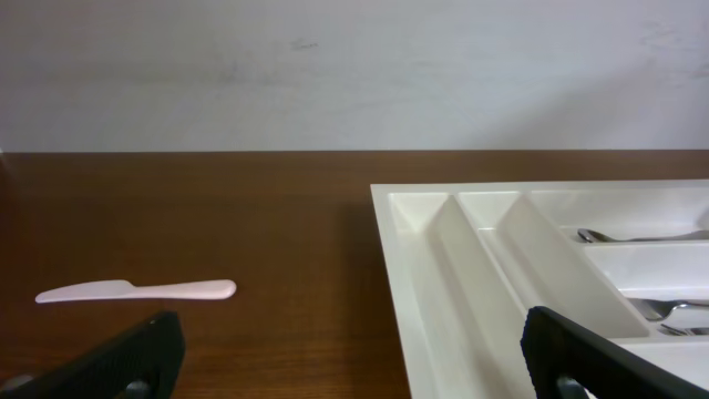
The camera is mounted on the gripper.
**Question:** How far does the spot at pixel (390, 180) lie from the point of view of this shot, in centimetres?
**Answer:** About 52.5 cm.

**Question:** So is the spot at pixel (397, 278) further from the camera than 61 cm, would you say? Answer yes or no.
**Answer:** no

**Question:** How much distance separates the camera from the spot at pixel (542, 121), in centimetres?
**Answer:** Somewhere near 60.5 cm.

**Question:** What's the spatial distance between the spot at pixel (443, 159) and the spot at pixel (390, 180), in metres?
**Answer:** The distance is about 0.123 m.

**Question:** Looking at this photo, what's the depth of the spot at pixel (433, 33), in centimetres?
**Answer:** Close to 53.1 cm.

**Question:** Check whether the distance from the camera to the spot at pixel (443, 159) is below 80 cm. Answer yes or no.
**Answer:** yes

